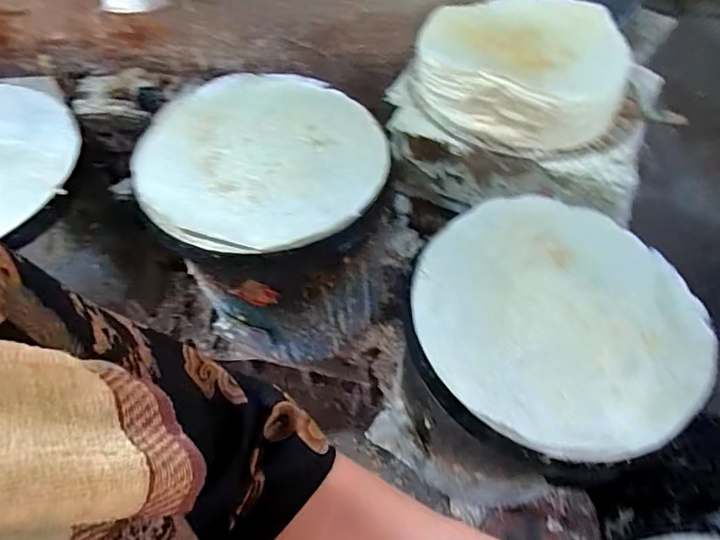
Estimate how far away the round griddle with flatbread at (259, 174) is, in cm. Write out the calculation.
Endpoints: (130, 163), (390, 163)
Physical size ≈ 43.2 cm
Size in pixels = 390 − 130 = 260 px
Focal length ≈ 470 px
Depth = focal length × physical size ÷ size in pixels = 470 × 43.2 ÷ 260 = 78.1 cm
